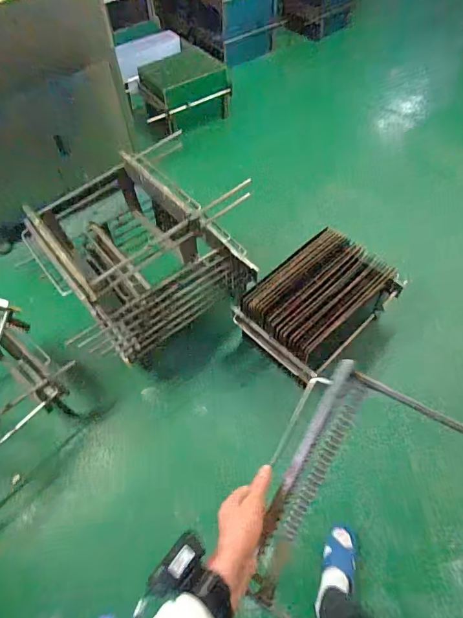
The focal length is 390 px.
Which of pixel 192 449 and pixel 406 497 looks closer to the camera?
pixel 406 497

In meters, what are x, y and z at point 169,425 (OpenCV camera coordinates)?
(-0.237, 0.448, 1.483)

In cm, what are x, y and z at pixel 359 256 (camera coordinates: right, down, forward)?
(50.5, -20.6, 152.7)

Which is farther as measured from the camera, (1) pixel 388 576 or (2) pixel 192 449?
(2) pixel 192 449

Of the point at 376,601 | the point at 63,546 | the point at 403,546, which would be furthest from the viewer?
the point at 63,546

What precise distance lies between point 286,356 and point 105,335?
0.643 meters

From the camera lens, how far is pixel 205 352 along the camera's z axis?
1515mm

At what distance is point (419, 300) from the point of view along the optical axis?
1.566 m

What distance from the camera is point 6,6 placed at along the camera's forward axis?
1465 millimetres

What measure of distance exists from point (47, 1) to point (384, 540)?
2.364m

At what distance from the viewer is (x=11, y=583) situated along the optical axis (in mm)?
1292

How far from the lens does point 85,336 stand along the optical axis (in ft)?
4.192

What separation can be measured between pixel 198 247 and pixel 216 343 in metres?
0.397

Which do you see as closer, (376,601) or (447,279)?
(376,601)

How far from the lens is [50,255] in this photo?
1180 millimetres

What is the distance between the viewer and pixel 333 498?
124.9cm

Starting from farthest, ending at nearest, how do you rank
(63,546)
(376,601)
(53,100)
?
1. (53,100)
2. (63,546)
3. (376,601)

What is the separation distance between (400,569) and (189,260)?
119.0 cm

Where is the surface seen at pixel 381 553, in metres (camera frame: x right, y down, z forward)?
(0.458, 0.746, 1.181)

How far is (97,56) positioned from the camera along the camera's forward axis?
71.87 inches

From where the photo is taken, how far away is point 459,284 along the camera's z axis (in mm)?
1394

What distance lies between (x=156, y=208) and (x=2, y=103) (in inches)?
36.22

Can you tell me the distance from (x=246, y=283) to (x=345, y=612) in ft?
3.580
